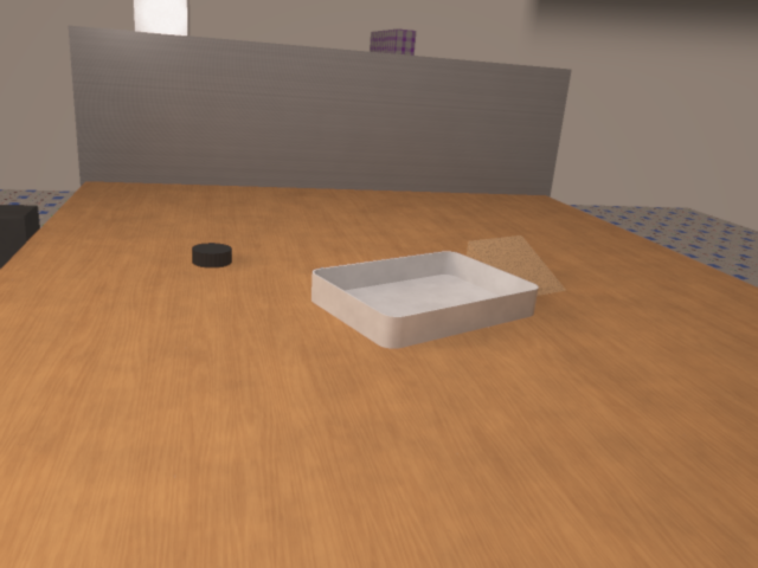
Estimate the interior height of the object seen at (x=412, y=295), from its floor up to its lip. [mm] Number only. 37
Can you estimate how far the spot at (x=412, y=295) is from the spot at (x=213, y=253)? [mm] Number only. 300
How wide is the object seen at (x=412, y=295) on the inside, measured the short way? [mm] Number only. 182
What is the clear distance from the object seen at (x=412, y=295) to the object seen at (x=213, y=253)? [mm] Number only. 174
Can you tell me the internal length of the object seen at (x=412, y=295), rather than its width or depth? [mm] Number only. 254
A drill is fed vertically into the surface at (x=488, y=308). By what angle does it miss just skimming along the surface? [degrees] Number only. 0
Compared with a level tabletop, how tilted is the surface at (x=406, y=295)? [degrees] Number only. 0
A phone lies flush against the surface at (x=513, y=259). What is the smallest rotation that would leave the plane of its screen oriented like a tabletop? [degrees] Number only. 29
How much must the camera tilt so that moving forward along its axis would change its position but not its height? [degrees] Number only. 19
